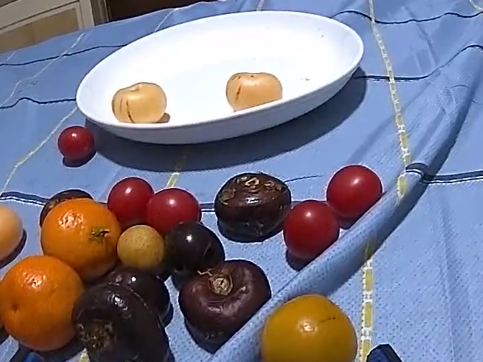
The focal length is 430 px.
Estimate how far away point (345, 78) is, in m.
0.292
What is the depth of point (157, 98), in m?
0.322
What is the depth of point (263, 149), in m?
0.298
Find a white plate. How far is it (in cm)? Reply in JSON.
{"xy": [316, 91], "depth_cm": 27.2}
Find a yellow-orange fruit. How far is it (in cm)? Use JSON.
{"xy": [307, 339], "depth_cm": 15.2}
